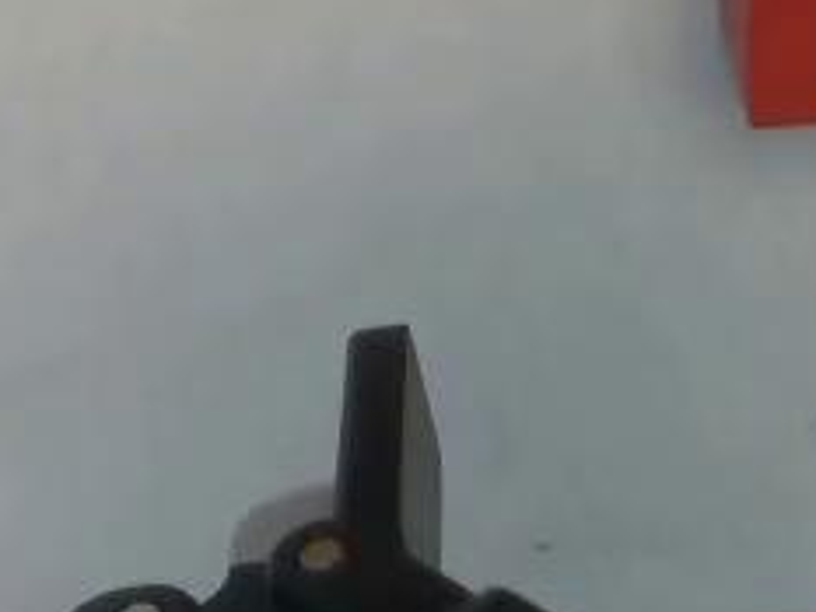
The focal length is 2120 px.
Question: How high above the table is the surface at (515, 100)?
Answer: 0.0 centimeters

